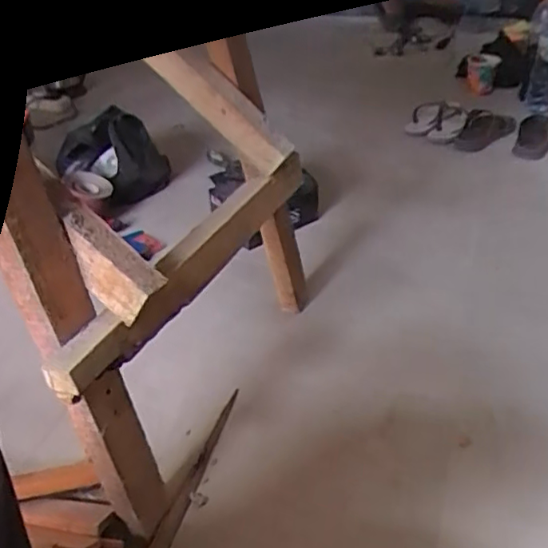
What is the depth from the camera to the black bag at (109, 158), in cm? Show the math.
Edge pixels: (83, 124), (137, 202)
True size parallel to the image plane ≈ 23.0 cm
Size in the image = √((137 - 83)² + (202 - 124)²) = 95 px
Focal length ≈ 590 px
Distance from the camera = focal length · true size / size in the image = 590 · 23.0 / 95 = 142.8 cm
